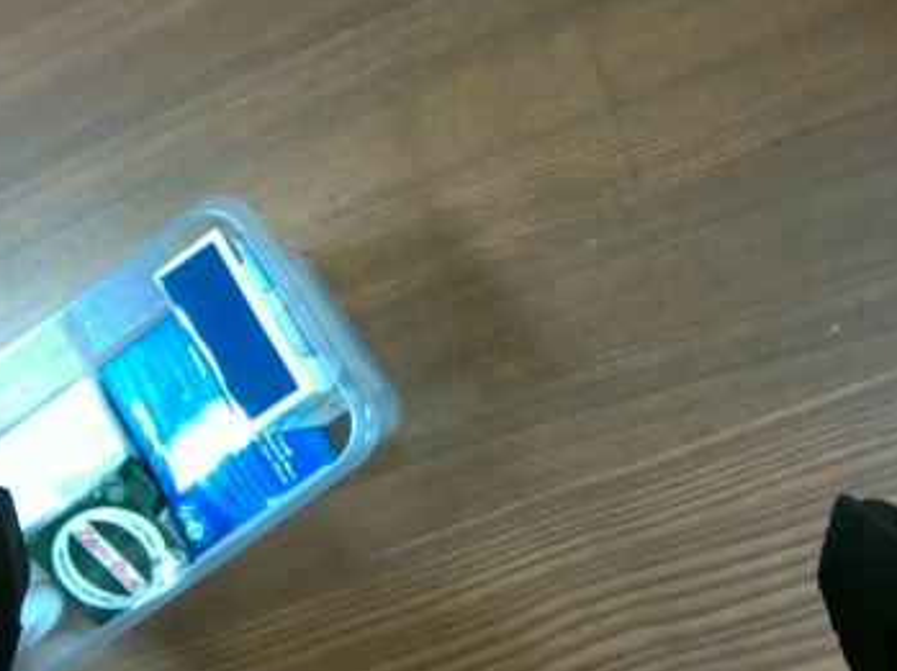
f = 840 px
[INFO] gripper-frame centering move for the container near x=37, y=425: 0.214 m left, then 0.203 m down
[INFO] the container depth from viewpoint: 0.432 m
